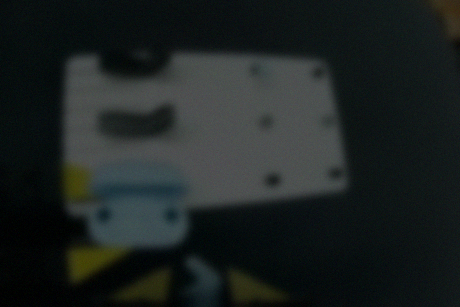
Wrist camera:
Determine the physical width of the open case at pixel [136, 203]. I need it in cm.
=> 3.9
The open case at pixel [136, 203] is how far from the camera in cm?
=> 14.7
